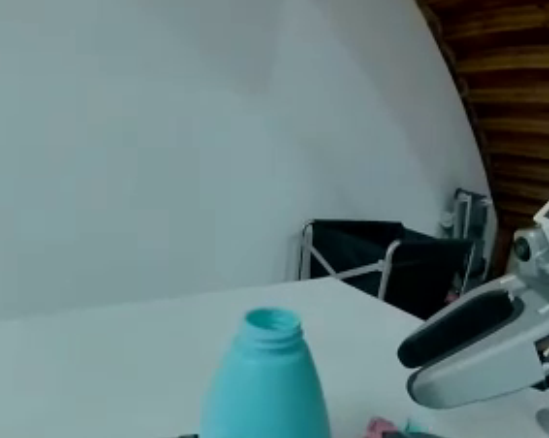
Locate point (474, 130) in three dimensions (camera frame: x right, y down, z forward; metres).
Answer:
(1.646, -0.823, 2.216)

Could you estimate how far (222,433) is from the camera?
9.6 cm

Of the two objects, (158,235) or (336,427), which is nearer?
(336,427)

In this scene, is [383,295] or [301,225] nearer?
[383,295]

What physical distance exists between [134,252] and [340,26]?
1.416m

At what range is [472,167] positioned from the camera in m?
2.304

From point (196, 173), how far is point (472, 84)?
2.152 metres

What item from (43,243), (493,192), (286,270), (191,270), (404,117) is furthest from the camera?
(493,192)

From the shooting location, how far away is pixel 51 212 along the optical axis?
0.893 metres

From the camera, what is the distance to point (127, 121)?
0.992 metres

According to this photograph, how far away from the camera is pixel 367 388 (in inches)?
10.19

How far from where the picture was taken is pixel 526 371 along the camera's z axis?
10.5 cm

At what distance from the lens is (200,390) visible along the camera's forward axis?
0.248 m

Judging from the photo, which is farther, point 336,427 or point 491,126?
point 491,126

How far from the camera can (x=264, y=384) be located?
0.096 metres

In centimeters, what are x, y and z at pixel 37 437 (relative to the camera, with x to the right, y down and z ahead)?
(-20.2, 16.4, 16.0)

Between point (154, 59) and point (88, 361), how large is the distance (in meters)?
1.057

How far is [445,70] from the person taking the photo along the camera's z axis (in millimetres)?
1907

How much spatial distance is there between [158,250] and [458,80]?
2.298 metres

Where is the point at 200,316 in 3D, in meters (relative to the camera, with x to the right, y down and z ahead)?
(-0.113, 0.144, 0.417)

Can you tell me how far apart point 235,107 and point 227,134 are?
11.4 cm

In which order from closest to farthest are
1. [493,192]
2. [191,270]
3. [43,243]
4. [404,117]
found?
[43,243] < [191,270] < [404,117] < [493,192]

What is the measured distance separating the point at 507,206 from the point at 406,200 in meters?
1.706
